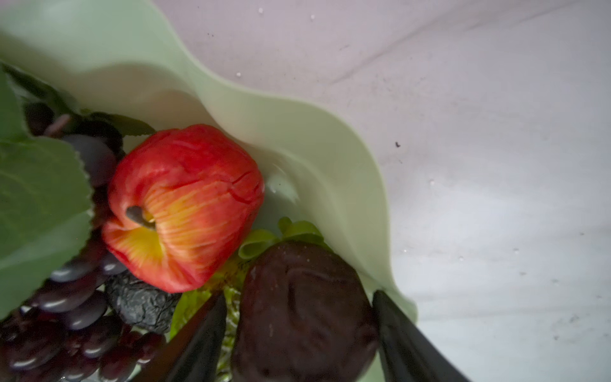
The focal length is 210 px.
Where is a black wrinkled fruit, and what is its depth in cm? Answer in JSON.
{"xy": [306, 336], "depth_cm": 7.6}
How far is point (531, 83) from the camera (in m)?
0.10
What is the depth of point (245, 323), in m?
0.08
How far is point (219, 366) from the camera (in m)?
0.10
